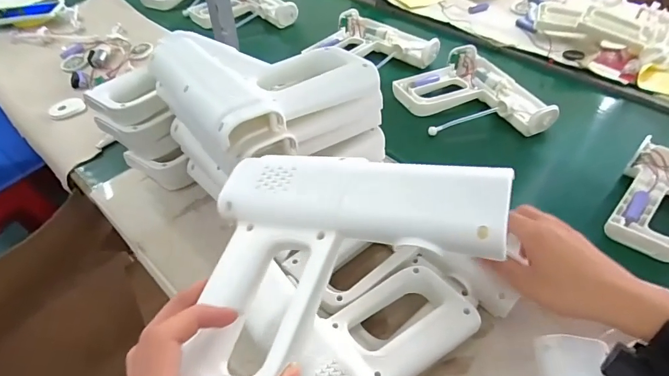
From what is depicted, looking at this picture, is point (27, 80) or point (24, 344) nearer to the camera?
point (27, 80)

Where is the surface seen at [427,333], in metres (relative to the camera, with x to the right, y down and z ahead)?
(0.087, 0.136, 0.385)

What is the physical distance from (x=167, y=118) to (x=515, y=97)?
53.4 centimetres

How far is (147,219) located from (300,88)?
0.945 feet

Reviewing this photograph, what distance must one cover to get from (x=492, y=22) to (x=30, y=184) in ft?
4.126

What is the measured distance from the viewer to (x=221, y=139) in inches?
14.11

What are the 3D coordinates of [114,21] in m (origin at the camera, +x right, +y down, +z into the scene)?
(-0.500, -0.379, 0.940)

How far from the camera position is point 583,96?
75.8 centimetres

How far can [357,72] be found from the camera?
1.375ft

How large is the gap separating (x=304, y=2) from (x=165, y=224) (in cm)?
71.6

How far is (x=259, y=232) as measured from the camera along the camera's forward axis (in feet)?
1.001

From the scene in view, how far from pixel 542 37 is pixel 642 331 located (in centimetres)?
69.4

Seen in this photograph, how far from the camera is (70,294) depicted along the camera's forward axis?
0.965 m

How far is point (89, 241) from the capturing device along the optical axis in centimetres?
91.6

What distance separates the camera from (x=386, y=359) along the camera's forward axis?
0.369m

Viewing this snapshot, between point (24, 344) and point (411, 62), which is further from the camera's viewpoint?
point (24, 344)

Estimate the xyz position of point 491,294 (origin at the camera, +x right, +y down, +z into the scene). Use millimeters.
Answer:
(156, 106, 410)

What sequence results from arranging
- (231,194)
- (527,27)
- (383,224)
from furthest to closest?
(527,27)
(231,194)
(383,224)

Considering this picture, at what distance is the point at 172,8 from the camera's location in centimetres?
104.3

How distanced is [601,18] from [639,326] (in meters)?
0.690

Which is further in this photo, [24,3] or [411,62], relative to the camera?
[24,3]

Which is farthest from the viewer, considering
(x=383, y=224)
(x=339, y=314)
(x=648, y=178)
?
(x=648, y=178)

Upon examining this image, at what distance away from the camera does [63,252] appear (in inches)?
34.89
